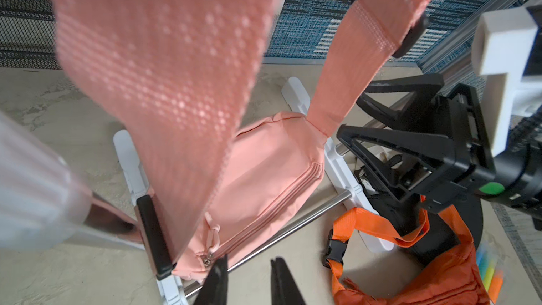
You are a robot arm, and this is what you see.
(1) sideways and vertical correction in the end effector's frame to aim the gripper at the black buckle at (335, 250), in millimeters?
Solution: right 158 mm; down 295 mm
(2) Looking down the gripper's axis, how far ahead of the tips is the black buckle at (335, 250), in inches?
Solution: roughly 9.8 in
